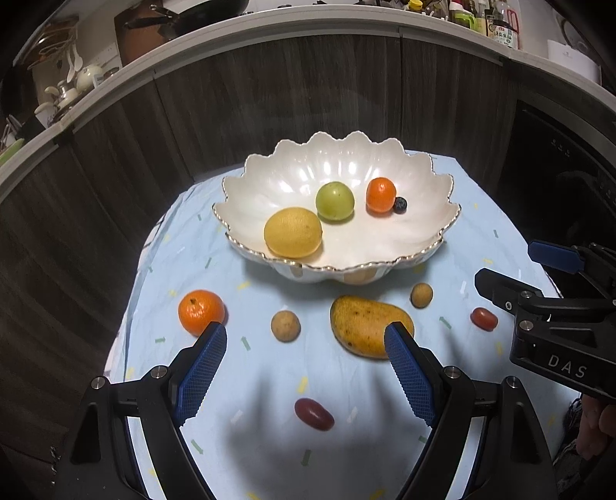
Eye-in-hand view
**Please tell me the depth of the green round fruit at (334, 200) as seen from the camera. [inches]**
about 10.5 inches

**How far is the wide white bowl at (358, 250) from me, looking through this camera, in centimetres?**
about 25.7 centimetres

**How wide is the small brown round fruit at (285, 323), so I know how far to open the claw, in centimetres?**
about 2.5 centimetres

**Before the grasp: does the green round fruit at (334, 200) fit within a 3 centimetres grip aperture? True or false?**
false

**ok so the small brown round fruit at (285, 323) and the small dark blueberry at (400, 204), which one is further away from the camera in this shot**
the small dark blueberry

